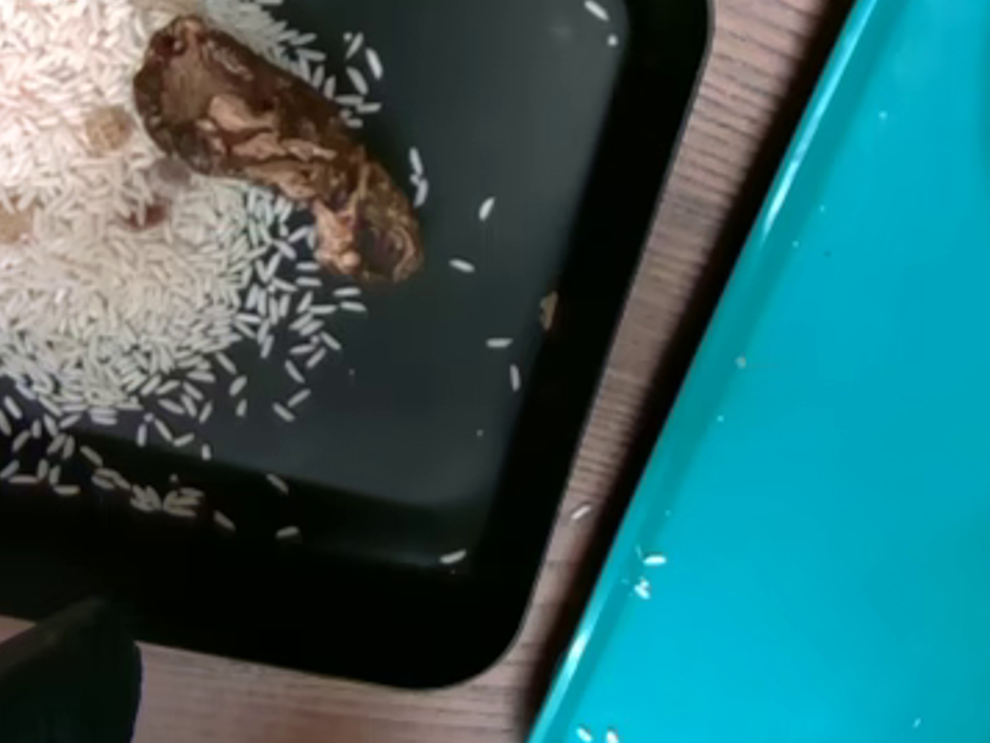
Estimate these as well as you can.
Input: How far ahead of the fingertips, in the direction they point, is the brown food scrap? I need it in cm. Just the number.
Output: 11.8
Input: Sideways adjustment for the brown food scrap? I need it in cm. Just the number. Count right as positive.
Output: -6.1
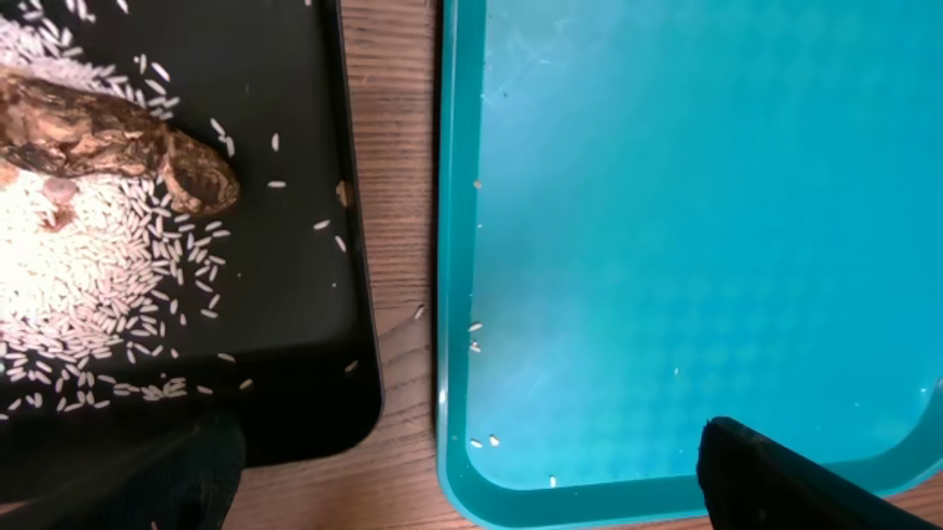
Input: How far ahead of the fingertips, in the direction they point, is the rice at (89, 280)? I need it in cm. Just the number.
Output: 8.8
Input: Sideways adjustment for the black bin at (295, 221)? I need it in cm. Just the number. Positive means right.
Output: -6.9
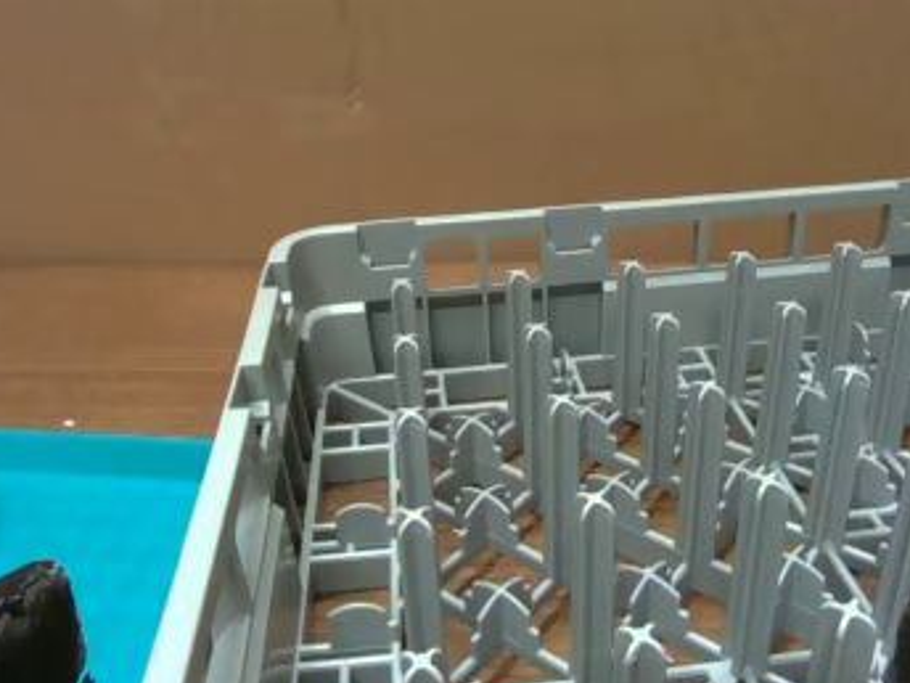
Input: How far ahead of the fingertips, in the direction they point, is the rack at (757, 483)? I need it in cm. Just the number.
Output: 13.5
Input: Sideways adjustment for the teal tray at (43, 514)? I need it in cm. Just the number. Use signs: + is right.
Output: -20.5
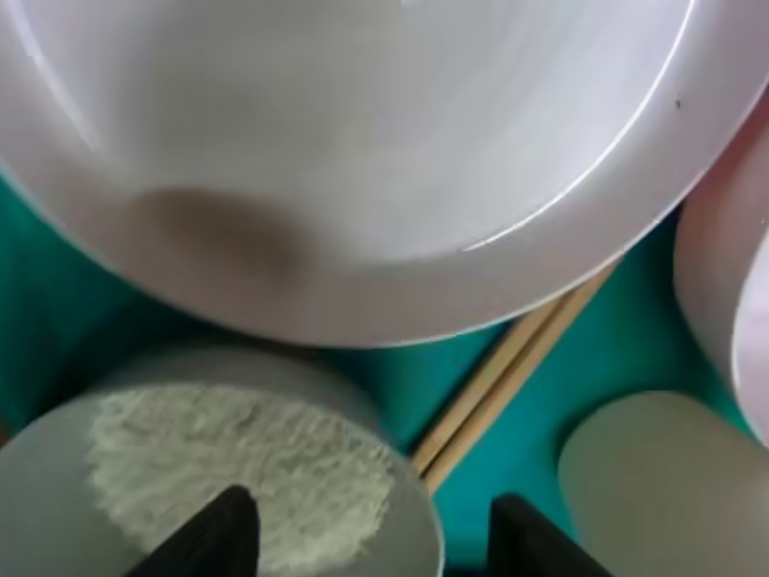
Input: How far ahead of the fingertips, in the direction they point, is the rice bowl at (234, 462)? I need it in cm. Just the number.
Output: 7.8
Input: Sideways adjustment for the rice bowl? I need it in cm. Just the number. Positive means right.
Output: -4.6
